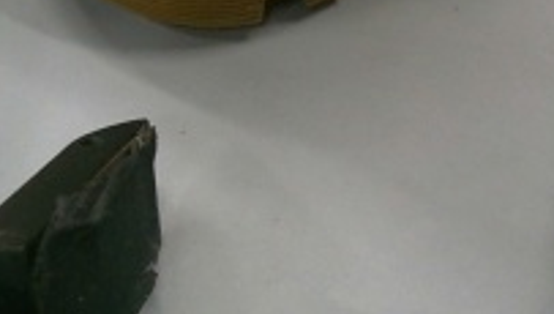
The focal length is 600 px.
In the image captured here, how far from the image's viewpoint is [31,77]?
0.406 feet

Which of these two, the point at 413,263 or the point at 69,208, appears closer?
the point at 69,208

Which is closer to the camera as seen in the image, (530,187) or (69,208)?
(69,208)

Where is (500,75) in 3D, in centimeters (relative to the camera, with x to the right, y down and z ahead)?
(4.5, -1.6, 11.5)

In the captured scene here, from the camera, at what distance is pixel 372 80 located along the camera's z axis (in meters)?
0.117

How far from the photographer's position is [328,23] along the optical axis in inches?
4.87

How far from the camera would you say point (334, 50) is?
0.396ft

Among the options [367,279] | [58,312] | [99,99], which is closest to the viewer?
[58,312]

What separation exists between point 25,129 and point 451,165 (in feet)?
0.265

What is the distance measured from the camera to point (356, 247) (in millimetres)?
102

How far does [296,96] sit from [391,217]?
0.100 feet

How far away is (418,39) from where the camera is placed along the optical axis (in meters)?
0.120

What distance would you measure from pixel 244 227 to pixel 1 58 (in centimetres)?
6.4

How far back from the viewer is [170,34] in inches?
4.96

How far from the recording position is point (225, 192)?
4.29 inches

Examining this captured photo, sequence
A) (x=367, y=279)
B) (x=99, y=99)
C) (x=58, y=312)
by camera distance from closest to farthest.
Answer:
(x=58, y=312), (x=367, y=279), (x=99, y=99)

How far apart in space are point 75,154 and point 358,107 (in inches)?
2.15

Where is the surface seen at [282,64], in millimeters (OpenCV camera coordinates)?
(1, -19, 120)

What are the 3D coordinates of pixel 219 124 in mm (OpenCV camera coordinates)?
(-11, -6, 115)

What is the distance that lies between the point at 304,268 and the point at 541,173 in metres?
0.047

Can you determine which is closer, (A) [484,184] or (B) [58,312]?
(B) [58,312]

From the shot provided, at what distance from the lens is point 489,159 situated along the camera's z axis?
4.21 inches

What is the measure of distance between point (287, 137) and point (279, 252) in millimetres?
22
